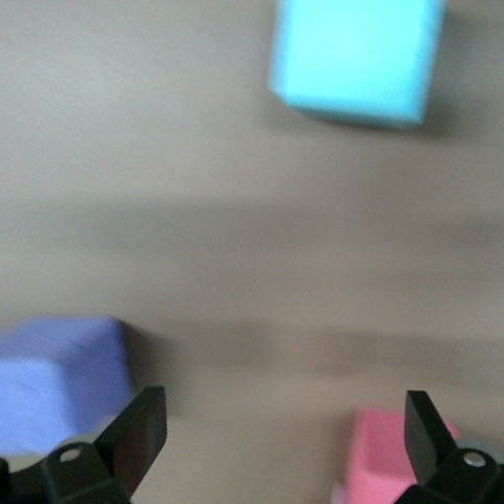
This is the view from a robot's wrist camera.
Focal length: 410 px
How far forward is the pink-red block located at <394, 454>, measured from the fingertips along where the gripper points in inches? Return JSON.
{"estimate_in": 2.3}

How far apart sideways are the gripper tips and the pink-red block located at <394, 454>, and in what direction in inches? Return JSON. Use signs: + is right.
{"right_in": 2.2}

